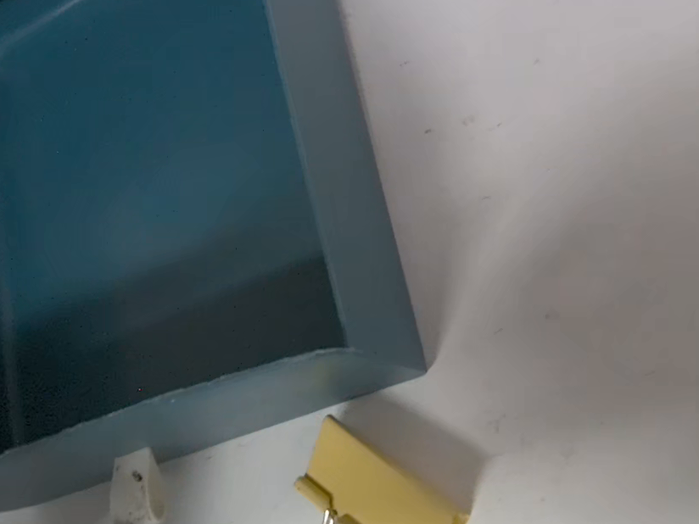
1. How far off is pixel (457,136) from pixel (217,19)?
[a] 5 in [b] 2 in
[a]
2. What's the range from the camera to pixel (560,211)?
[a] 5 in [b] 7 in [c] 3 in
[b]
3. Quick one: depth of pixel (294,42)?
[a] 7 in [b] 15 in [c] 32 in [d] 71 in
[a]
4. What distance separates pixel (217,19) from the camera?
[a] 10 in [b] 32 in [c] 22 in [d] 15 in
[a]
5. dist pixel (294,42) to pixel (560,211)? A rough figure will do.
4 in
6. What is the distance between the camera and pixel (466,471)?
[a] 7 in [b] 13 in [c] 46 in [d] 24 in
[a]
7. Which would the camera see as farther away: pixel (204,66) or pixel (696,344)?
[a] pixel (204,66) [b] pixel (696,344)
[a]
8. Is it more than 19 in from the camera to pixel (457,136)?
[a] Yes [b] No
[b]
